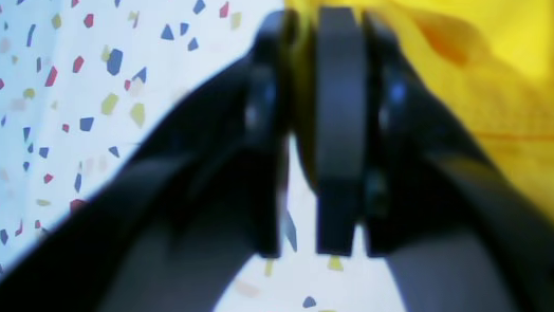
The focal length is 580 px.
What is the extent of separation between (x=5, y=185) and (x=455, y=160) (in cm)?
34.6

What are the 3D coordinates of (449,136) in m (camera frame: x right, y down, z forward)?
(0.027, -0.003, 0.087)

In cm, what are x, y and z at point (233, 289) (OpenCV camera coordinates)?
(-1.7, 5.5, 24.9)

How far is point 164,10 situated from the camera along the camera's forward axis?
0.937 ft

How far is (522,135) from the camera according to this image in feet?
0.523

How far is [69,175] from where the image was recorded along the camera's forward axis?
32.9 centimetres

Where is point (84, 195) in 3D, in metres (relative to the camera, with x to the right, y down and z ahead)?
(-0.102, 0.020, 0.320)

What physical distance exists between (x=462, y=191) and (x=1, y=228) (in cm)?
35.5

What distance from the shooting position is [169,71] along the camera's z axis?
28.1 centimetres

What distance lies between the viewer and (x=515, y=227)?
6.8cm

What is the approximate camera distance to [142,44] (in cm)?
29.5

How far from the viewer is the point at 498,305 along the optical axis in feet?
0.210

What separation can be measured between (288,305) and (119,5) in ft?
0.596

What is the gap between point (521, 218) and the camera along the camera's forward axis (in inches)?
2.75

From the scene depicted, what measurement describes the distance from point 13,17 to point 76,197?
0.138 m

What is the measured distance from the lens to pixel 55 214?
0.336 metres
